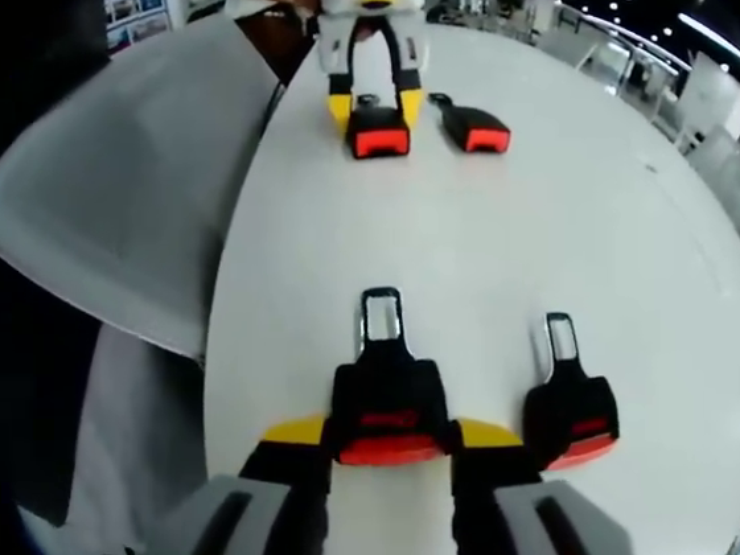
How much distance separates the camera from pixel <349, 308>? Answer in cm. Looks like 15.3 centimetres.
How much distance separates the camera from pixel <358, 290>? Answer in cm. Looks like 15.9 centimetres.
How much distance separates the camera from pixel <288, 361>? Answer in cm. Looks like 13.8 centimetres.
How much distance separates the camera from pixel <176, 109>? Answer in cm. Looks like 16.5 centimetres.
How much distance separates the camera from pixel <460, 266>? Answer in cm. Looks like 16.6 centimetres.
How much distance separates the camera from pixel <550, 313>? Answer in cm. Looks like 13.5 centimetres.
